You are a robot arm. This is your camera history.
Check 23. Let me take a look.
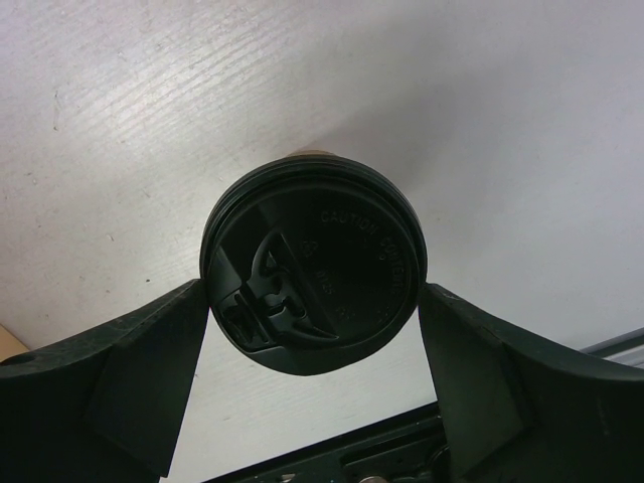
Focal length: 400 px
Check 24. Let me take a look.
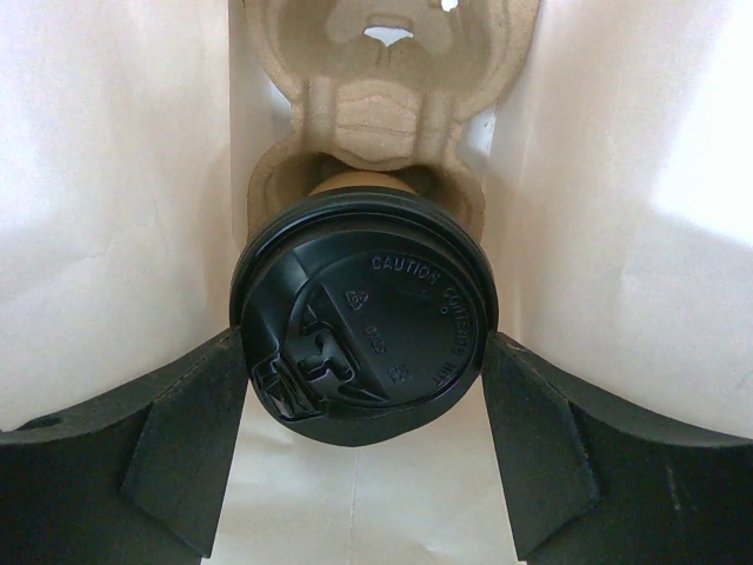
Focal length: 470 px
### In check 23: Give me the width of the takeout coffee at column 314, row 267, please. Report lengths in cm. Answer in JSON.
{"answer_cm": 8.2}

